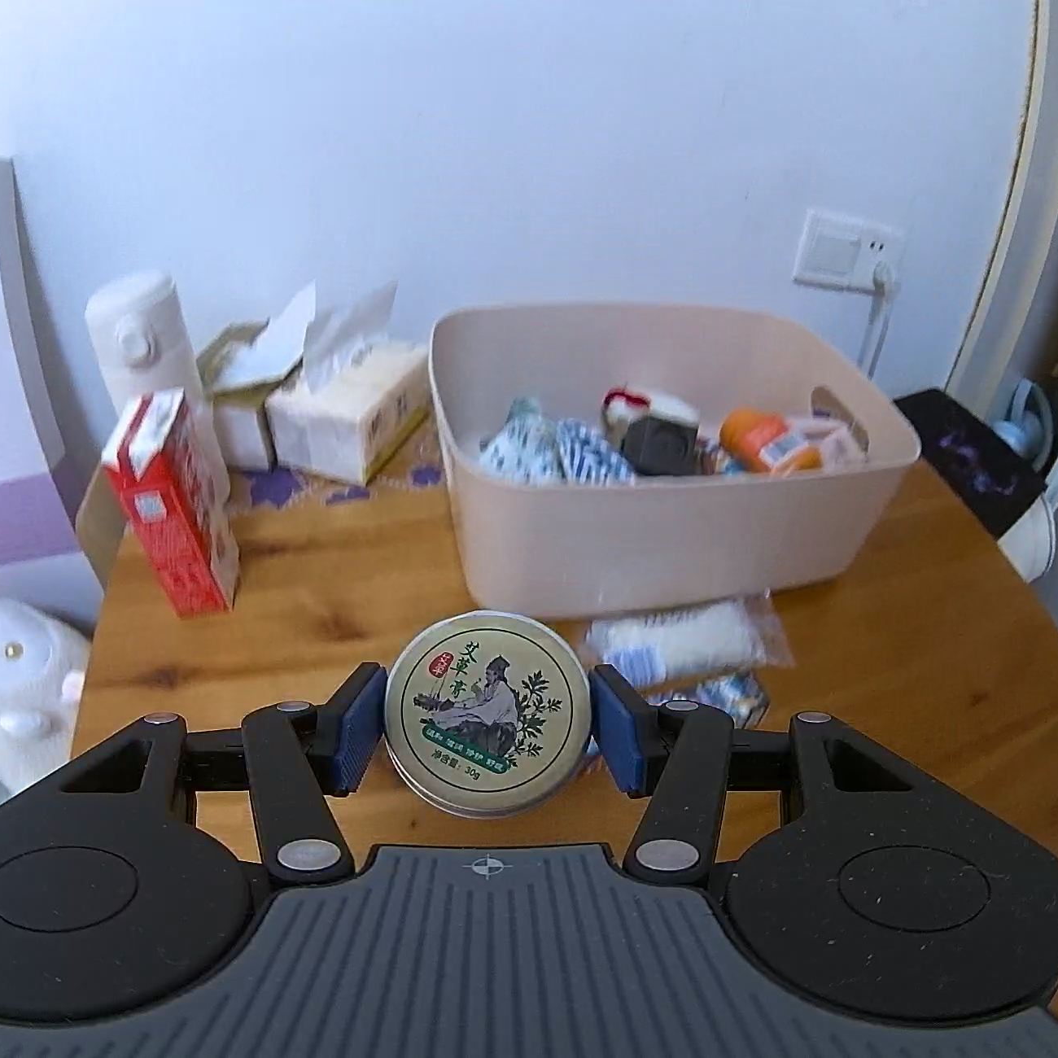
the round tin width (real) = 43 mm
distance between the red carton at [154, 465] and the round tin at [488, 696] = 218 mm
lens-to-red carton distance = 253 mm
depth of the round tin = 126 mm
